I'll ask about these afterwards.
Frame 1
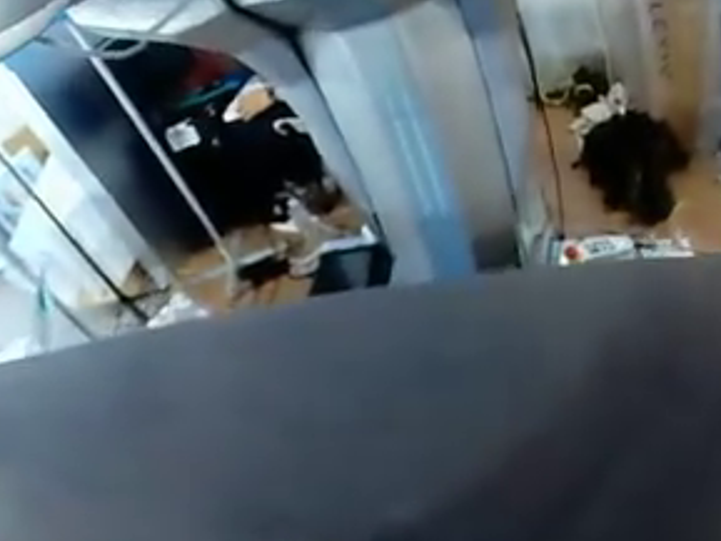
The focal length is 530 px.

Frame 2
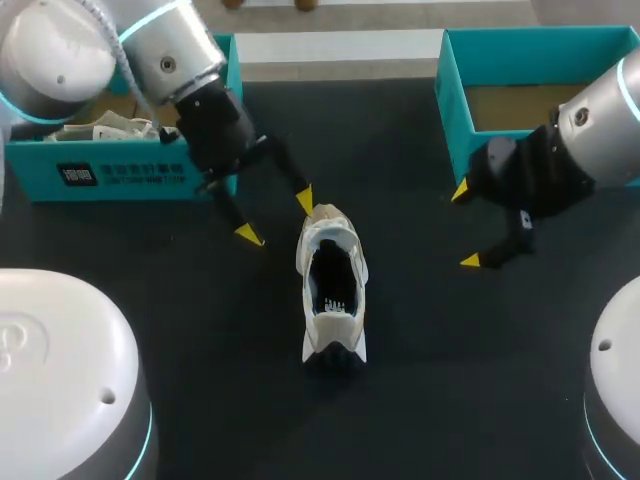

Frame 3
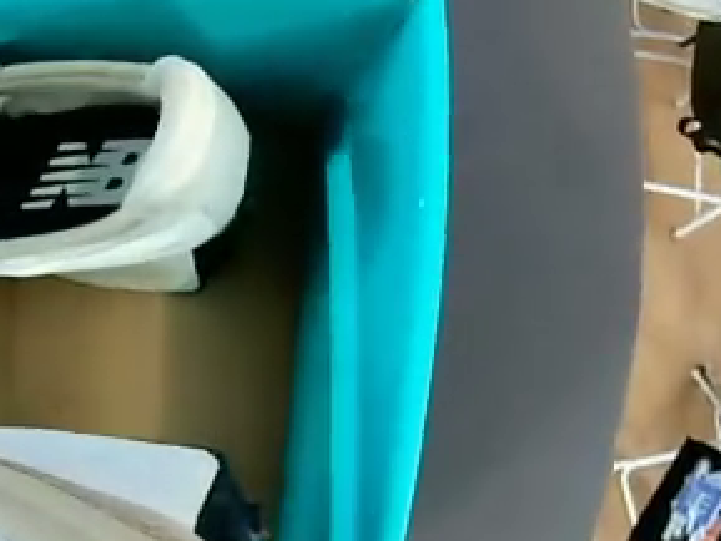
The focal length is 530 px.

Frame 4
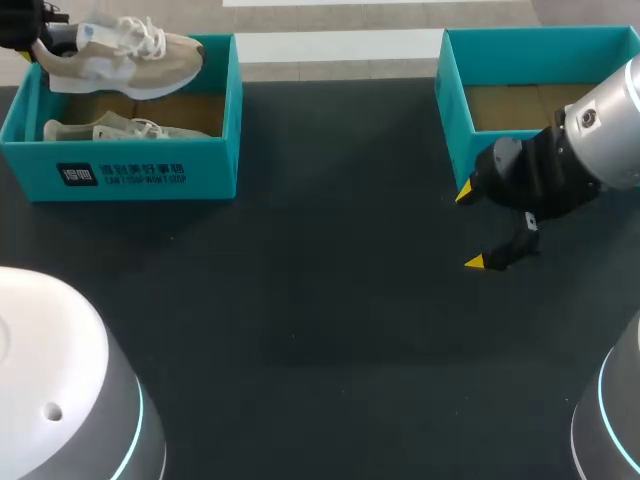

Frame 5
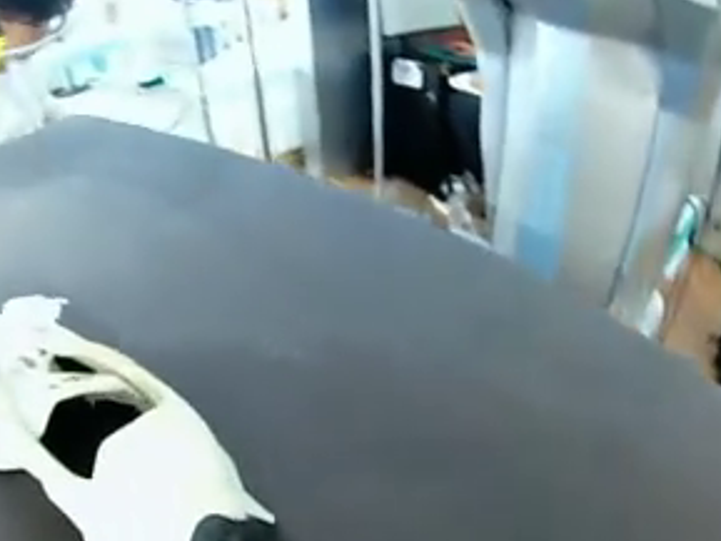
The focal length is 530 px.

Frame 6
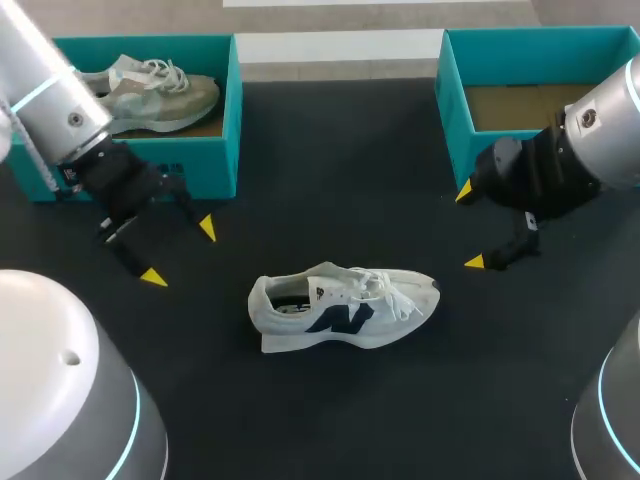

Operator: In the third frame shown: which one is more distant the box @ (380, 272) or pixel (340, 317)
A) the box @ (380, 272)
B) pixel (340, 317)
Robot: B
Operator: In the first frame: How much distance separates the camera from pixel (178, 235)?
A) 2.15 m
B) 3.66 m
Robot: A
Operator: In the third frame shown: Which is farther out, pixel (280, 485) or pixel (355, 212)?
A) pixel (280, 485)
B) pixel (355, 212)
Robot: A
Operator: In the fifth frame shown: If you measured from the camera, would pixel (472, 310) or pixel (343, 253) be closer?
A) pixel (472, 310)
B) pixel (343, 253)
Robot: A
